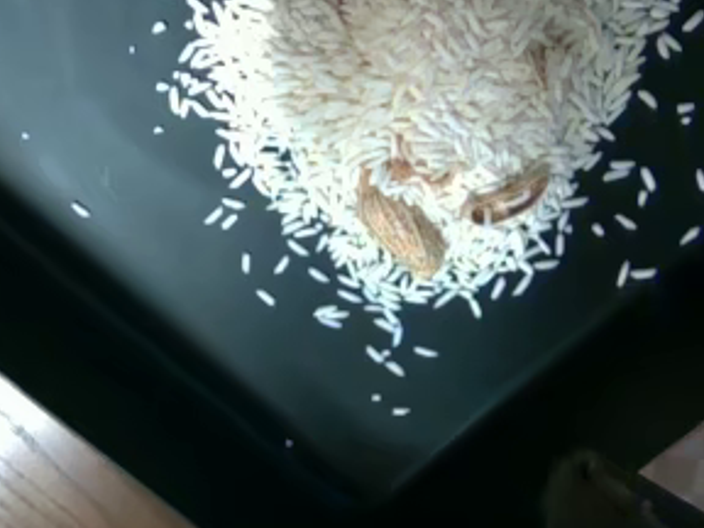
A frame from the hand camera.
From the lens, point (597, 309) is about 0.225 m away.
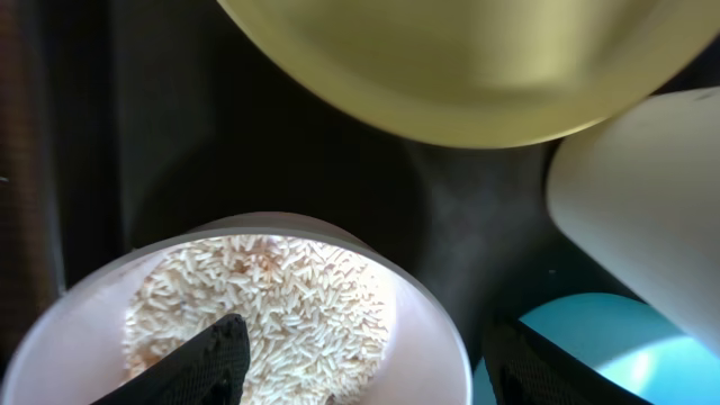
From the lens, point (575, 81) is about 0.121 m away.
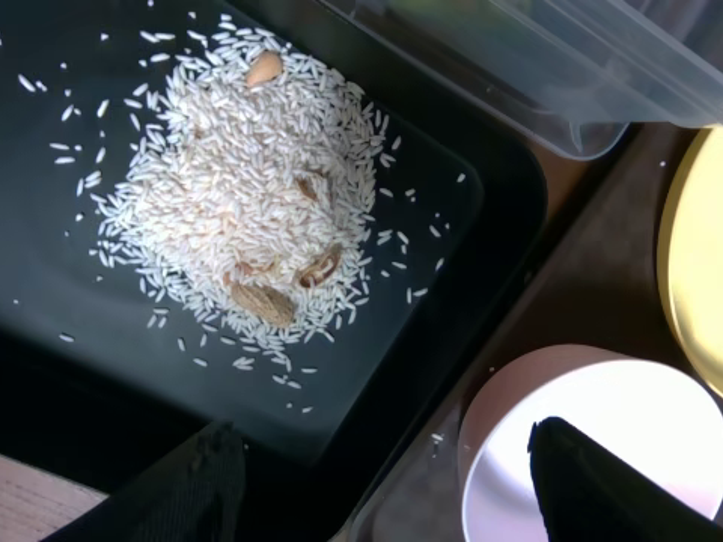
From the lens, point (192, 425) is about 0.222 m away.
